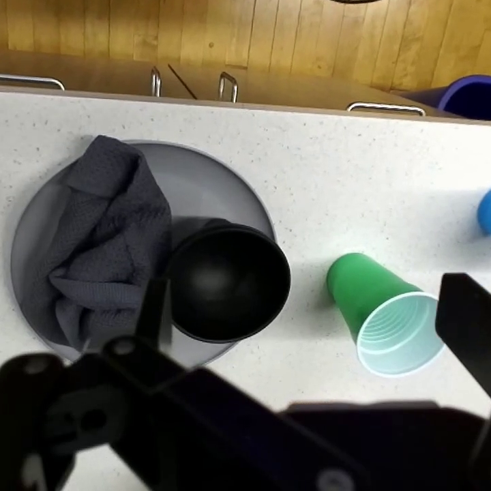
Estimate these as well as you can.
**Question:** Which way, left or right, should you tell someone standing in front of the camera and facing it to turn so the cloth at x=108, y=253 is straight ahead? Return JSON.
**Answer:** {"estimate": "right"}

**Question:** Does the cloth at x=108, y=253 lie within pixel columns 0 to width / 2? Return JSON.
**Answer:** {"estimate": "yes"}

